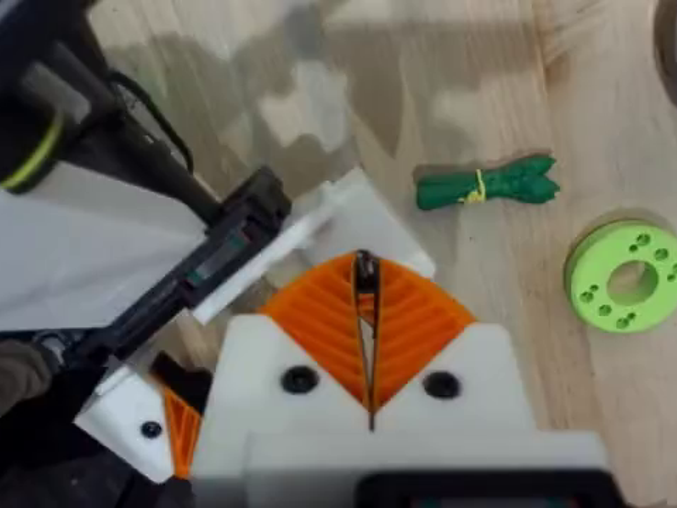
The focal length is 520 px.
### Determine whether the spot at pixel (395,134) is located at a distance greater than 60 cm from the camera.
Options: Yes | No
No

### Give me the range from the camera to the spot at pixel (35,28).
Options: 8.1 cm | 0.8 cm | 3.7 cm | 1.7 cm
8.1 cm

### Which is closest to the camera between the spot at pixel (615,407) and the spot at pixel (59,24)?
Options: the spot at pixel (59,24) | the spot at pixel (615,407)
the spot at pixel (59,24)

### Quick sanity check: the spot at pixel (143,299) more than 42 cm out from the camera?
Options: No | Yes
No

### Is the spot at pixel (587,48) or the spot at pixel (127,229) the nearer one?
Options: the spot at pixel (587,48) | the spot at pixel (127,229)
the spot at pixel (127,229)

